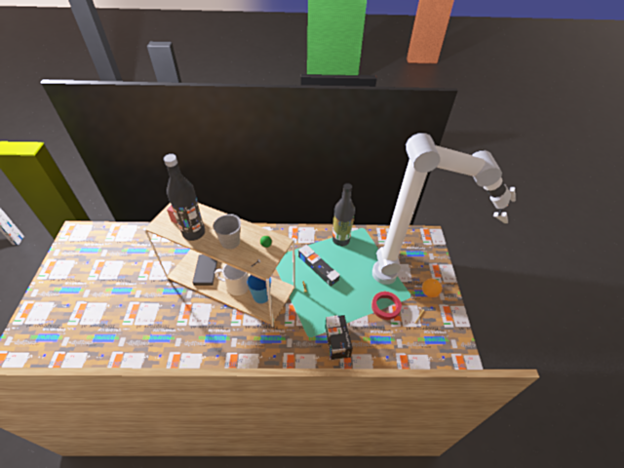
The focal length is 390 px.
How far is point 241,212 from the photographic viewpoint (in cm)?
206.5

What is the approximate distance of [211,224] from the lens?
50.32 inches

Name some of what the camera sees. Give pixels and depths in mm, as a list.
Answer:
- bottle (343,218): 1474 mm
- cup (258,286): 1422 mm
- box (338,337): 1258 mm

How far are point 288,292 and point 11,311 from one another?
67.42 inches

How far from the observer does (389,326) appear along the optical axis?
1.37m

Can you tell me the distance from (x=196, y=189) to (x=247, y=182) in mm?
265

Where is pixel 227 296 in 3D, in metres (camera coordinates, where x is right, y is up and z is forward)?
(-0.311, -0.232, 1.420)

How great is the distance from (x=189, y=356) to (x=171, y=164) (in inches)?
25.44

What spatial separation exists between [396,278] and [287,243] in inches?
19.57

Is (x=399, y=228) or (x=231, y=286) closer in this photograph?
(x=399, y=228)

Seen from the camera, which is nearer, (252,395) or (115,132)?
(252,395)

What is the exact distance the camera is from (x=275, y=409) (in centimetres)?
118.9

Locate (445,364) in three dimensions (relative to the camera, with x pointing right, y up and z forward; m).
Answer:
(0.444, -0.434, 1.284)

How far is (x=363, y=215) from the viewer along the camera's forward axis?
2.09 metres

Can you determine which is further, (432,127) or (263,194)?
(263,194)

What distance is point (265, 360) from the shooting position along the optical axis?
1279 mm

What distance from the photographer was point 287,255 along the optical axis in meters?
1.56

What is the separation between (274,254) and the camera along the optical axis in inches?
47.33
